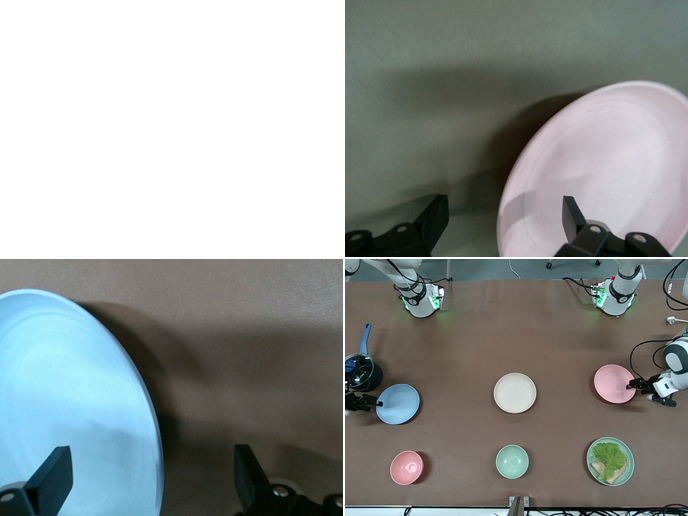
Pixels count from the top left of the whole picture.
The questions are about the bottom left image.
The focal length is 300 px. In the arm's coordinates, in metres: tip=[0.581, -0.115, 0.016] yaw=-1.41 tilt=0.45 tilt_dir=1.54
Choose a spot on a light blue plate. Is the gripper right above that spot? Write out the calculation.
Light blue plate: at (40, 404)
Spot straight below the gripper: (152, 452)
Offset right in the picture: about -0.113 m
Offset up in the picture: about 0.012 m
Picture right, in the arm's axes = (cos(yaw), sin(yaw)) = (cos(-1.41), sin(-1.41)) = (0.160, -0.987)
Picture up, in the arm's axes = (-sin(yaw), cos(yaw)) = (0.987, 0.160)
Move = offset right * picture right + offset up * picture up = -0.113 * (0.160, -0.987) + 0.012 * (0.987, 0.160) = (-0.006, 0.113) m
New position = tip + move = (0.581, -0.115) + (-0.006, 0.113) = (0.575, -0.002) m
Length of the move = sqrt((-0.006)^2 + 0.113^2) = 0.113 m
Lined up (within 0.02 m)? 0.113 >= 0.02, so no
